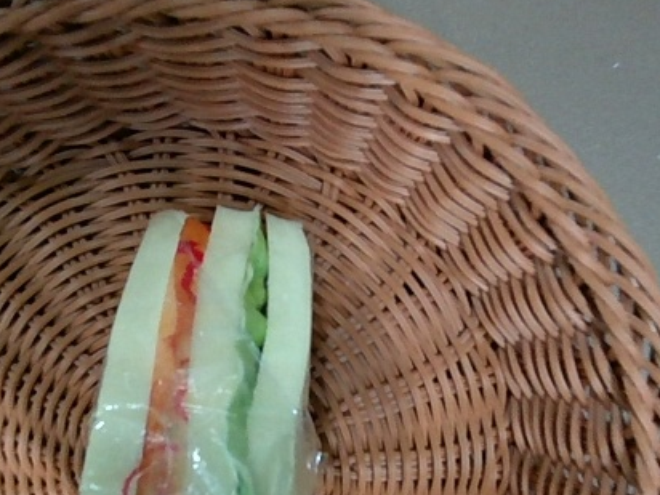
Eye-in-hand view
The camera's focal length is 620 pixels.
[request] Under 7 in from the camera, the wrapped sandwich seen at (204,457)? (Y/N)
[reply] Y
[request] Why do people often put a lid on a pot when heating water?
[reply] A lid keeps heat in, so the water boils faster.
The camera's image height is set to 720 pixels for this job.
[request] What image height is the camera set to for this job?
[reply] 720 pixels
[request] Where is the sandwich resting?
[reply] In the woven basket
[request] Depth estimate for the point at (633,37), please. Use a full sentence.
[reply] The camera sees the point at (633,37) at a depth of 8 in.
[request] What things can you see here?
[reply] A wrapped sandwich and a woven basket
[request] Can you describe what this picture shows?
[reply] A sandwich with pale bread and colorful fillings, wrapped in clear plastic, lies in a round brown woven basket on a grey surface.
